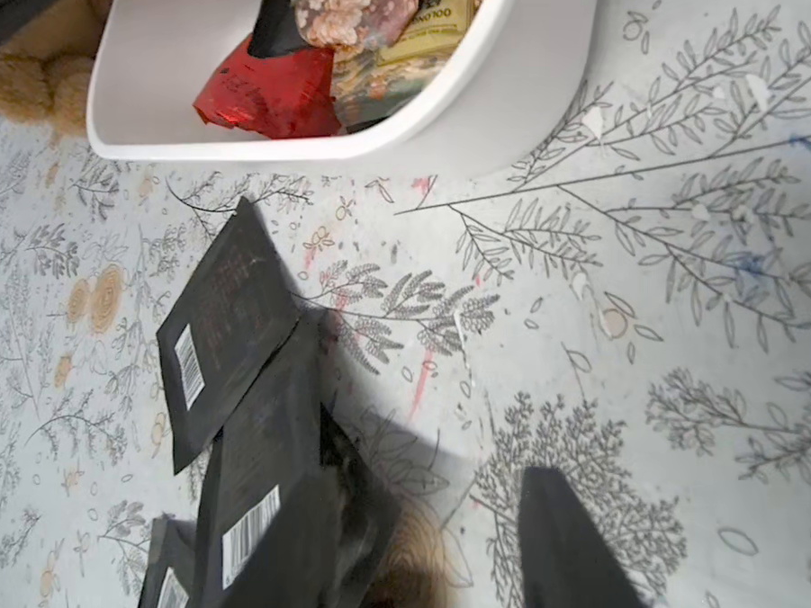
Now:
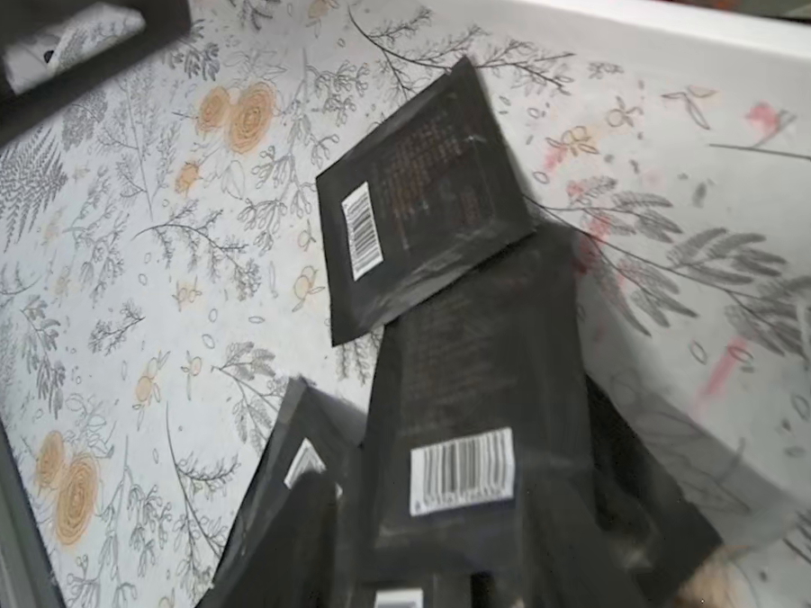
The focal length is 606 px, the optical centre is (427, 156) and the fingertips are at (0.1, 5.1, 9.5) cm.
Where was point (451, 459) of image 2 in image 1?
[245, 529]
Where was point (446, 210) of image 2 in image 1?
[242, 325]
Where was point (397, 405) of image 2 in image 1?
[215, 502]
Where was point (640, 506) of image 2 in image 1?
[356, 507]
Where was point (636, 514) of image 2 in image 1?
[354, 515]
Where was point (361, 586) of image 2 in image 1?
out of view
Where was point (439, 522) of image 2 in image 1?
[236, 583]
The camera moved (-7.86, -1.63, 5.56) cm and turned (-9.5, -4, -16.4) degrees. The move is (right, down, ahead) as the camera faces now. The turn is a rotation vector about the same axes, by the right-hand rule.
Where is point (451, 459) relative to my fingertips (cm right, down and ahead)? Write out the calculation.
Match in image 1: (245, 529)
Lens distortion: small
With the camera's turn undone = (245, 529) rotated by (9.5, 4, 16.4) degrees = (227, 345)
Shift in x = 227 - 451 = -224 px
Pixels from centre = 227 - 427 = -200 px
Depth = (focal length * move right - pixels from centre * move ahead) / shift = (606 * (-7.86) - (-200) * 5.56) / (-224) = (-4763.16 - (-1112)) / (-224) = -3651.16 / (-224) = 16.3 cm
Right of the camera ≈ 0.6 cm
Down from the camera ≈ 7.6 cm
From the fingertips = (right, down, depth) - fingertips = (0.6, 7.6, 16.3) - (0.1, 5.1, 9.5) = (0.5, 2.5, 6.8) cm
Between the fingers? no
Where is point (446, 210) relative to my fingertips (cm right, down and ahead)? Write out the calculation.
Match in image 1: (242, 325)
Lens distortion: small
With the camera's turn undone = (242, 325) rotated by (9.5, 4, 16.4) degrees = (267, 170)
Shift in x = 267 - 446 = -179 px
Pixels from centre = 267 - 427 = -160 px
Depth = (focal length * move right - pixels from centre * move ahead) / shift = (606 * (-7.86) - (-160) * 5.56) / (-179) = (-4763.16 - (-889.6)) / (-179) = -3873.56 / (-179) = 21.6 cm
Right of the camera = (x - centre x) * depth / focal length = (446 - 427) * 21.6 / 606 = 0.7 cm
Down from the camera = (y - centre y) * depth / focal length = (210 - 156) * 21.6 / 606 = 1.9 cm
From the fingertips = (right, down, depth) - fingertips = (0.7, 1.9, 21.6) - (0.1, 5.1, 9.5) = (0.6, -3.2, 12.1) cm
Between the fingers? no
